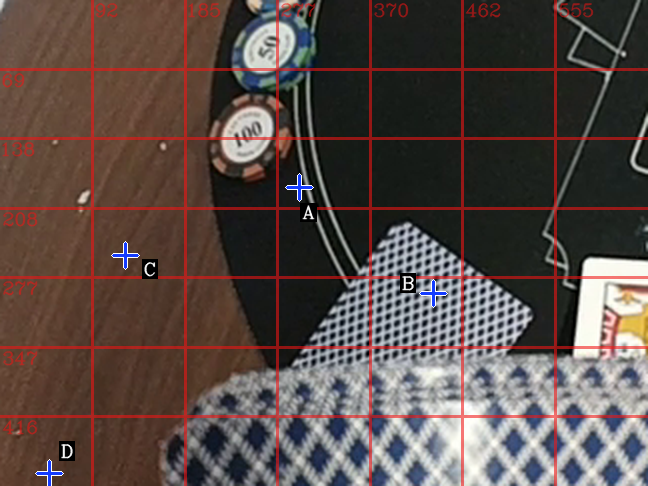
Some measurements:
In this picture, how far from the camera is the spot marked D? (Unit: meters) 0.311
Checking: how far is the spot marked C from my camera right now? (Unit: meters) 0.319
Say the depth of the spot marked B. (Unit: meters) 0.245
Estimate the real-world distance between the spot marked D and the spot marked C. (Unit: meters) 0.117
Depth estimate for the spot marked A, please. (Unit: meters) 0.282
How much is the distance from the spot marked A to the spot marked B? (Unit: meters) 0.075
